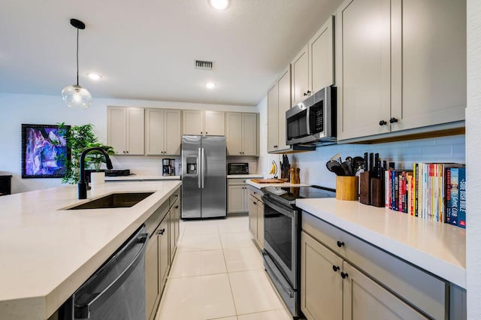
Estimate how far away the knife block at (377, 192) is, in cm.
133.8
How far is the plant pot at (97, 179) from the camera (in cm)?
264.5
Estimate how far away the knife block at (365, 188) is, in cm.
140.2
